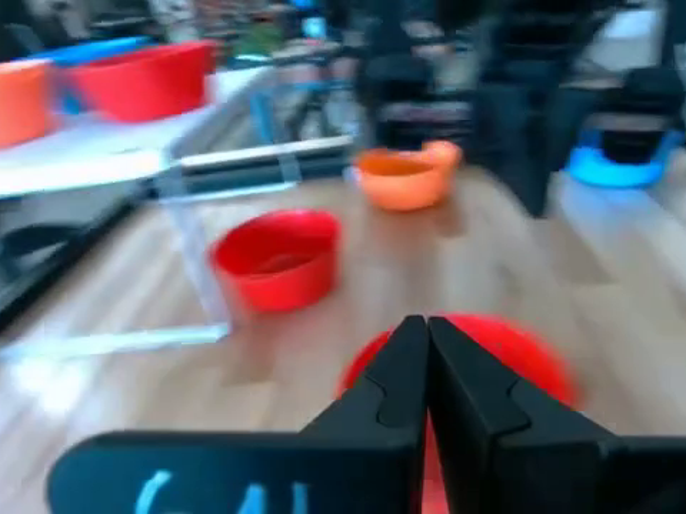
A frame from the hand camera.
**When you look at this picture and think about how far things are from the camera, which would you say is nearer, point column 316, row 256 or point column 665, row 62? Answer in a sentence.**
The nearer one is point column 316, row 256.

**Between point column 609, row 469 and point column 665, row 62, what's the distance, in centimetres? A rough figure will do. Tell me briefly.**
Close to 67cm.

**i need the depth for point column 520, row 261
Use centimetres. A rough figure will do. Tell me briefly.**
Roughly 39cm from the viewpoint.

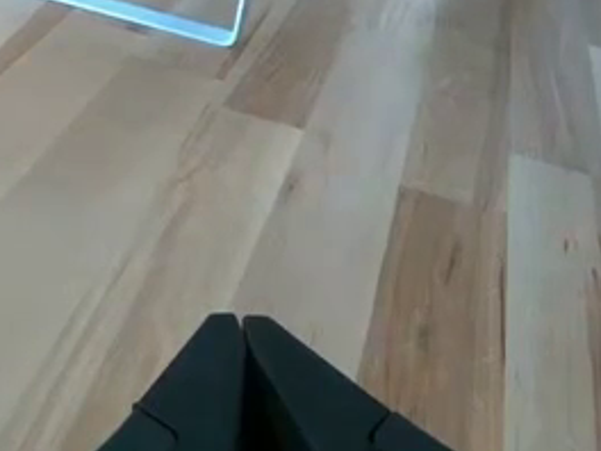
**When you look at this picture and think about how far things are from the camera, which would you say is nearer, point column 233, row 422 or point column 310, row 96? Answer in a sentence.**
The nearer one is point column 233, row 422.

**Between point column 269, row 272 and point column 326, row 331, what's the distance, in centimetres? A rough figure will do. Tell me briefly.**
Close to 3cm.

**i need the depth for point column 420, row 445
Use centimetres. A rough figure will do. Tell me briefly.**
Roughly 7cm from the viewpoint.

